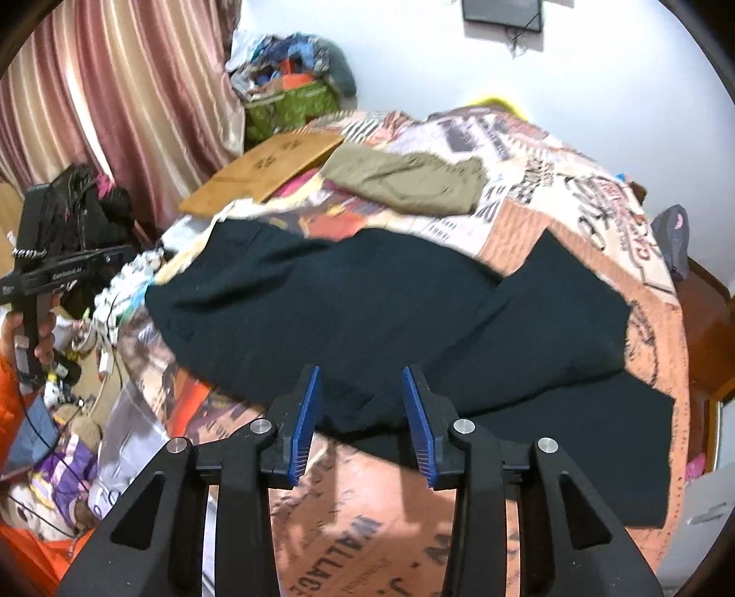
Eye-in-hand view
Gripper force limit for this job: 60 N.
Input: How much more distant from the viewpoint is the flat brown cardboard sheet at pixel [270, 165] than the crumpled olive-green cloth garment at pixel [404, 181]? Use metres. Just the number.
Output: 0.288
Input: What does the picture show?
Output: A two-jawed gripper is held over a bed with a printed cover, where a dark garment is spread out near a folded olive-green one, in a cluttered room.
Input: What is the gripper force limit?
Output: The gripper force limit is 60 N.
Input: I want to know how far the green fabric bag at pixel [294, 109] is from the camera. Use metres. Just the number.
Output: 1.299
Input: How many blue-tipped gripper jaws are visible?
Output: Two jaws
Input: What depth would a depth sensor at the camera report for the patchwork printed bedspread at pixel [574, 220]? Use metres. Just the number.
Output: 0.330
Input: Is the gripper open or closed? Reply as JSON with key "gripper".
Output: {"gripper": "open"}
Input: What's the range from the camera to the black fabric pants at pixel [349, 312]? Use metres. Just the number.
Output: 0.246
